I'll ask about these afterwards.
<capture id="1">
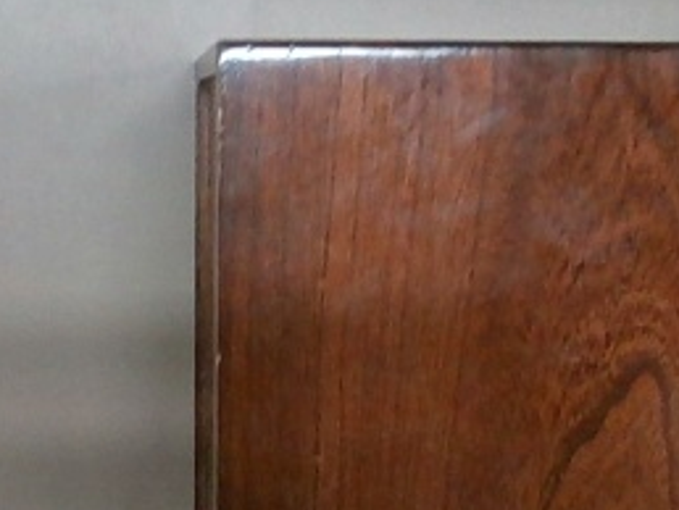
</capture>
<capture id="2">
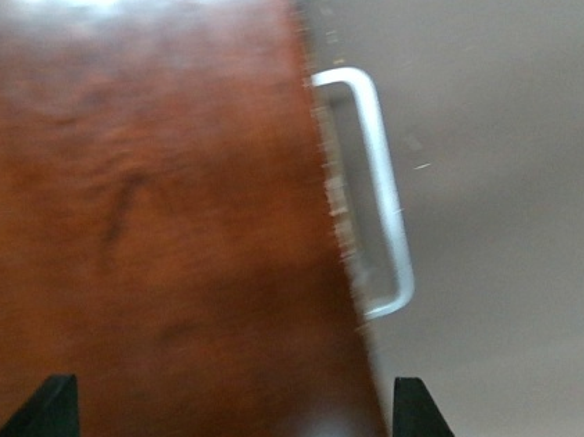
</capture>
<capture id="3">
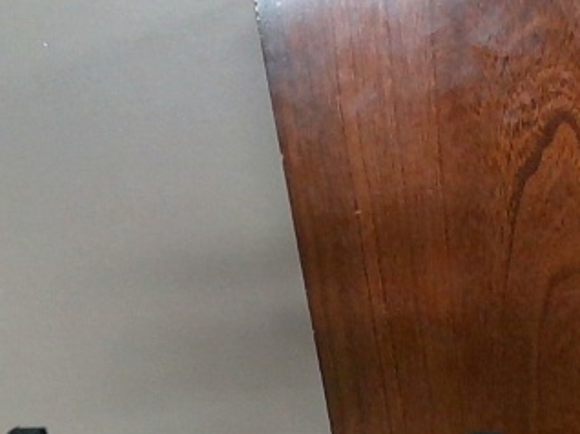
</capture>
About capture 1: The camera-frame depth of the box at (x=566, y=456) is 0.40 meters.
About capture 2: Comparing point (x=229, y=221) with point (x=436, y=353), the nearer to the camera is point (x=229, y=221).
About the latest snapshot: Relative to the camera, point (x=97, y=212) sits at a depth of 0.63 meters.
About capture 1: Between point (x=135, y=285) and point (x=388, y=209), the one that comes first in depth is point (x=388, y=209).
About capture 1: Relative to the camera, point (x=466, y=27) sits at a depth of 0.58 meters.
